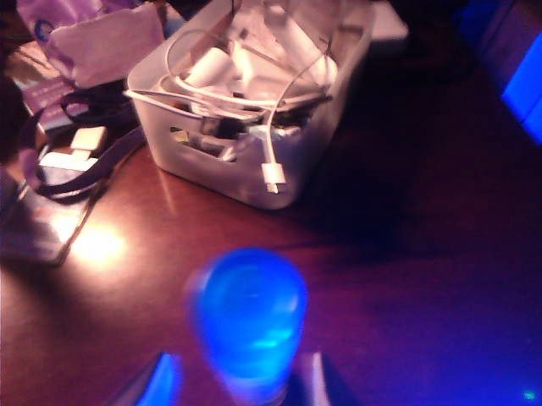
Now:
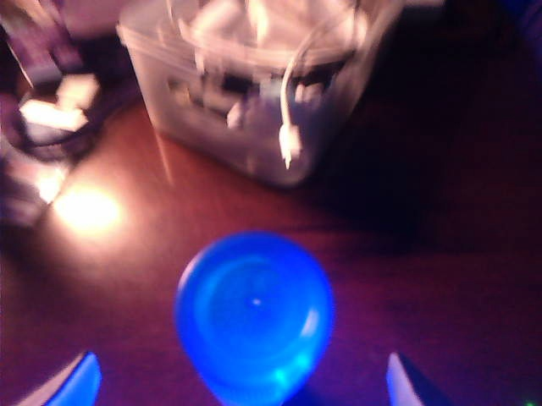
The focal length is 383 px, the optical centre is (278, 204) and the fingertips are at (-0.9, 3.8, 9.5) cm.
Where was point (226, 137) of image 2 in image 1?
[222, 173]
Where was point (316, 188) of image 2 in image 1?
[302, 209]
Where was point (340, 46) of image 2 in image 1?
[312, 94]
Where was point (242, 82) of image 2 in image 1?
[233, 127]
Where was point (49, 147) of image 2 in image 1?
[68, 193]
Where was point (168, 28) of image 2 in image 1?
[167, 85]
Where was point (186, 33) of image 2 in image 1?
[183, 89]
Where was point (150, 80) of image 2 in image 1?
[154, 129]
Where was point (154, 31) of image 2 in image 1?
[156, 89]
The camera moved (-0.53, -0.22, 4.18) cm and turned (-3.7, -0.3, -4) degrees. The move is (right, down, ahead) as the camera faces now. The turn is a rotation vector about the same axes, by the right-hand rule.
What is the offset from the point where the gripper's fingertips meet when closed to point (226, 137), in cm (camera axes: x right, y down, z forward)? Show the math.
Same point in image 1: (222, 173)
Lens distortion: small
Without the rotation = (222, 173) rotated by (3.7, 0.3, 4) degrees = (227, 144)
Disparity in y = 144 - 137 = 7 px, too small to triangulate
Depth by eye ≈ 27.2 cm
Right of the camera = (x - centre x) · depth / focal length = (226 - 278) · 27.2 / 383 = -3.7 cm
Down from the camera = (y - centre y) · depth / focal length = (137 - 204) · 27.2 / 383 = -4.8 cm
From the fingertips = (right, down, depth) - fingertips = (-3.7, -4.8, 27.2) - (-0.9, 3.8, 9.5) = (-2.8, -8.6, 17.7) cm
Would closing now pinch that exact spot? no
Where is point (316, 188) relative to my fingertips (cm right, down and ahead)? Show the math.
Same point in image 1: (302, 209)
Lens distortion: small, but there's too little parallax to triangulate reliably
Depth by eye ≈ 29.4 cm
Right of the camera = (x - centre x) · depth / focal length = (316 - 278) · 29.4 / 383 = 2.9 cm
Down from the camera = (y - centre y) · depth / focal length = (188 - 204) · 29.4 / 383 = -1.2 cm
From the fingertips = (right, down, depth) - fingertips = (2.9, -1.2, 29.4) - (-0.9, 3.8, 9.5) = (3.8, -5.0, 19.9) cm
Would closing now pinch that exact spot? no
